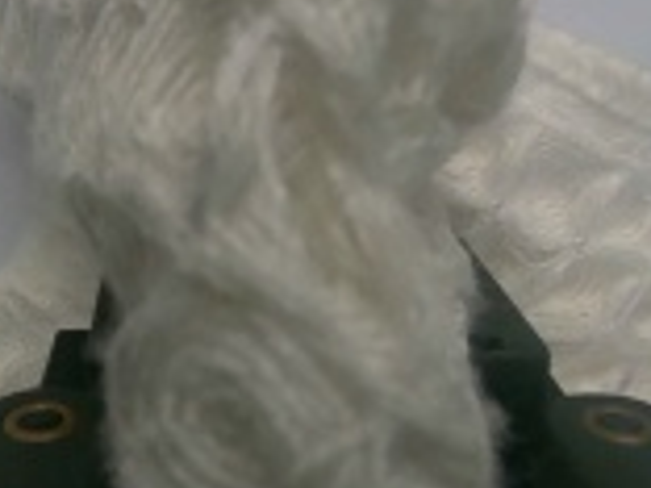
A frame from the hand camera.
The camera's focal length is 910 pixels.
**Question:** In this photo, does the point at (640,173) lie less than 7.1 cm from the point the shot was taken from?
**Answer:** no

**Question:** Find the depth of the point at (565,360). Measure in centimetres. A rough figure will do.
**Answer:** around 12 cm

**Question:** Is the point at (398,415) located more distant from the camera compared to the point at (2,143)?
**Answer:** no

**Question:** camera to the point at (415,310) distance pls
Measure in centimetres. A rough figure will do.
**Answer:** around 7 cm

